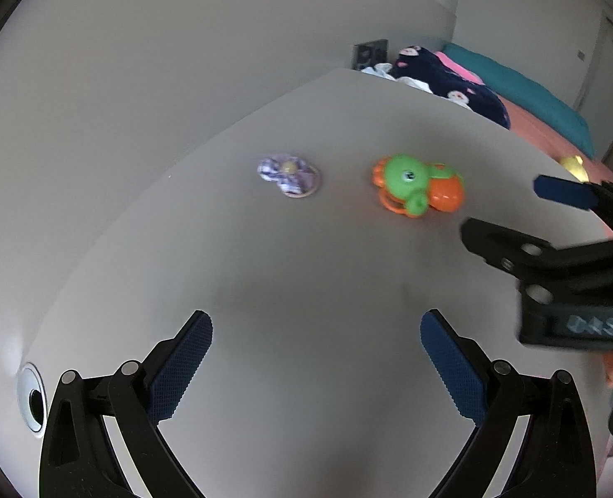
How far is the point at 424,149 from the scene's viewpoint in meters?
0.221

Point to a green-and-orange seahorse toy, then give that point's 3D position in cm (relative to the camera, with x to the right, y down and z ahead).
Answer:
(420, 187), at (7.5, -4.1, 15.4)

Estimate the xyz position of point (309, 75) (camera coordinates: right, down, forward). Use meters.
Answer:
(0.002, -0.244, 0.300)

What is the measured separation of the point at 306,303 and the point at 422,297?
0.226 ft

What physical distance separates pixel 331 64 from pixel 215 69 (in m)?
0.233

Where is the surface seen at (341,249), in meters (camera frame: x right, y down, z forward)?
(0.022, 0.000, 0.158)

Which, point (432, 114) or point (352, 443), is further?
point (432, 114)

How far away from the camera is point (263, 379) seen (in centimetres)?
11.5

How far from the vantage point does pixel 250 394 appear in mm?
111

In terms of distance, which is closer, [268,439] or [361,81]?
[268,439]

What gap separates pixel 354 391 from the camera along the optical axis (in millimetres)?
112

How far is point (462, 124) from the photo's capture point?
26.1 cm

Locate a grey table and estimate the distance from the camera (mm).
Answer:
(316, 274), 148 mm

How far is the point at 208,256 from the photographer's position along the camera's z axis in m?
0.155

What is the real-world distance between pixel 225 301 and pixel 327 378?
0.070 metres

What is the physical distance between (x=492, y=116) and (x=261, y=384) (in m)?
0.604

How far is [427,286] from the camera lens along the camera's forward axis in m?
0.142

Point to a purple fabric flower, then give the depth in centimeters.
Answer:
(287,176), 17.6 centimeters

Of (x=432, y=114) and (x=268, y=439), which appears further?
(x=432, y=114)

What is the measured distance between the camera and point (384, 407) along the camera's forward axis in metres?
0.106
